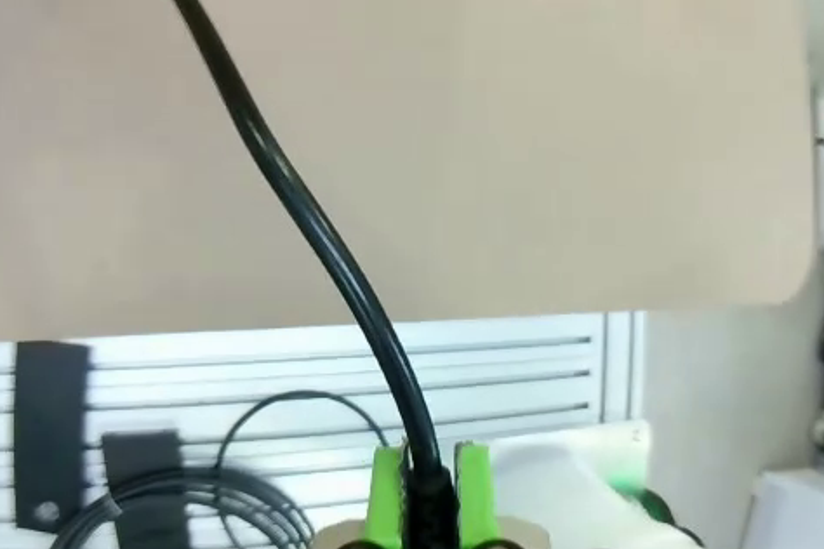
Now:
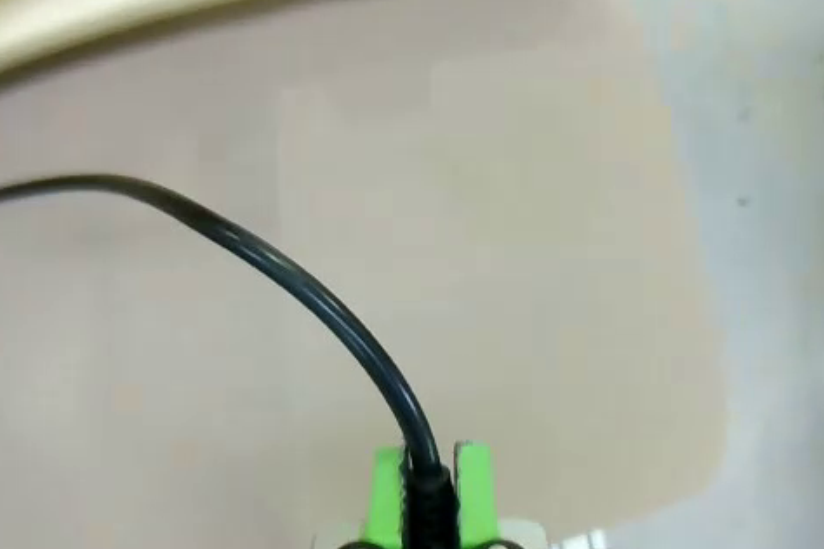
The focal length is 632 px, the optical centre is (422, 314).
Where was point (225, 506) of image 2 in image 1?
[357, 165]
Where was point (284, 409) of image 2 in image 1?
[450, 73]
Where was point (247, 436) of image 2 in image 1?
[404, 91]
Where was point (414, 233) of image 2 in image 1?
out of view
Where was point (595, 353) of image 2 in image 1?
[727, 130]
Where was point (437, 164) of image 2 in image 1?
out of view
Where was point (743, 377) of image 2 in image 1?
[689, 326]
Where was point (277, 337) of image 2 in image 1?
[458, 2]
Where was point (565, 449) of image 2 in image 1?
[696, 209]
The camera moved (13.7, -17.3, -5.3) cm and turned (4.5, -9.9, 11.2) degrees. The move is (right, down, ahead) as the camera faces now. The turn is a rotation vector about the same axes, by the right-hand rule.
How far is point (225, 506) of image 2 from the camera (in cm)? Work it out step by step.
In image 1: (357, 165)
Lens distortion: too large to triangulate
Estimated depth ≈ 38.0 cm
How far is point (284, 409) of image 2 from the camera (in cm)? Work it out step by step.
In image 1: (450, 73)
Lens distortion: too large to triangulate
Estimated depth ≈ 38.9 cm
